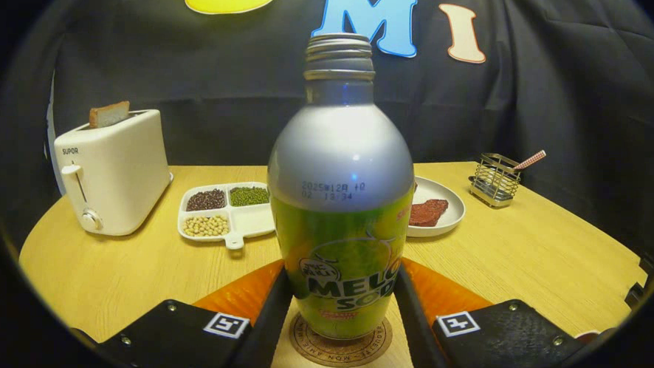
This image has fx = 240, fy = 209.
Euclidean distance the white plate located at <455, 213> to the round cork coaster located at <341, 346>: 295 mm
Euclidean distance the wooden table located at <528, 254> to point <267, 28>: 744 mm
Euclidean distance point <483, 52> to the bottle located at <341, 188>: 994 mm
